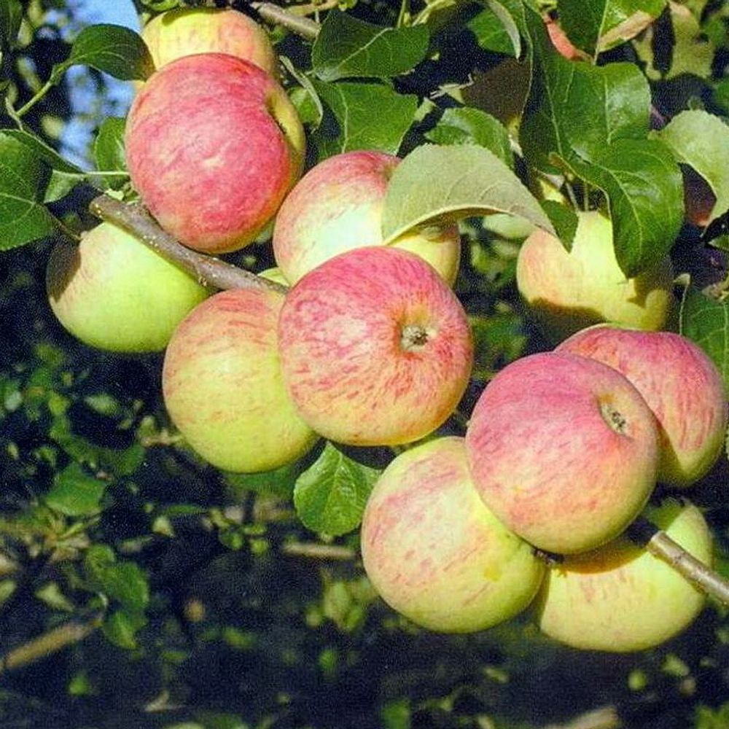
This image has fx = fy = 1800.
- What gripper opening do I need for the green apple at (443, 545)?
- 2.7 inches
- Determine the physical width of the ripe apple at (213, 149).
- 2.9 inches
- What's the spatial distance between the green leaf at (455, 189) and the green apple at (443, 545)?
- 4.9 inches
